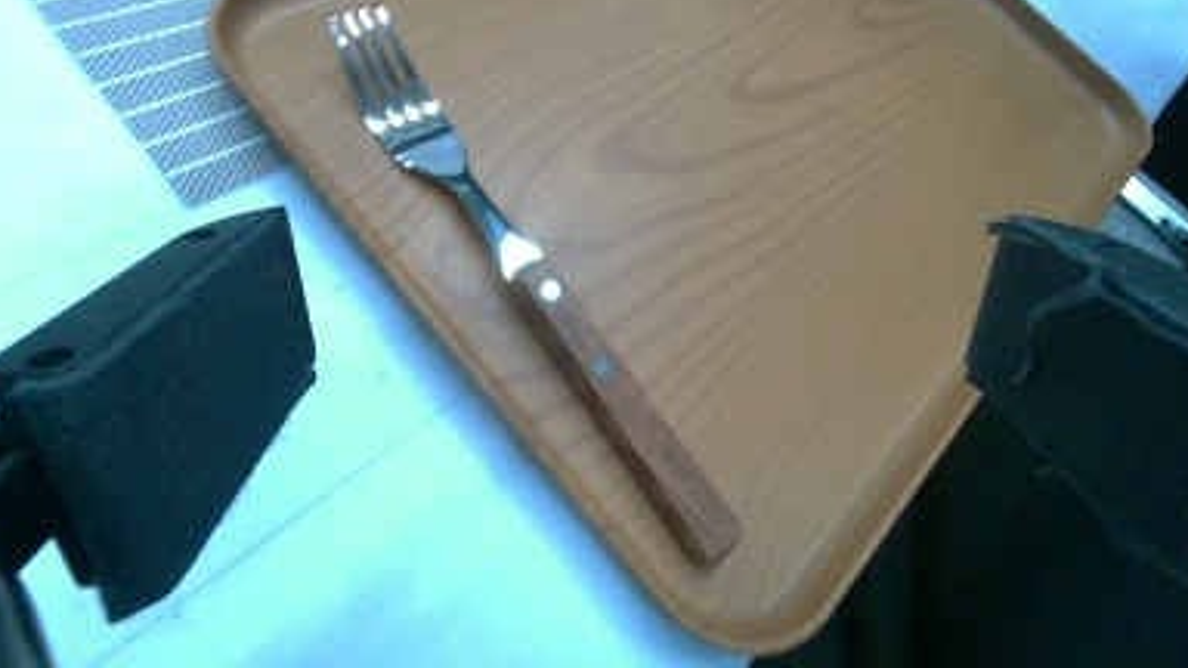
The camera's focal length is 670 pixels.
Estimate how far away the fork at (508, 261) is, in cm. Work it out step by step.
Actual size ≈ 21.6 cm
Endpoints: (338, 13), (714, 561)
Apparent size = sqrt((714 - 338)^2 + (561 - 13)^2) = 665 px
Depth = focal length * actual size / apparent size = 670 * 21.6 / 665 = 21.8 cm
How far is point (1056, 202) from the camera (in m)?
0.311
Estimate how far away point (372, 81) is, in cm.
22.2
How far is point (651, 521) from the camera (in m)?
0.189
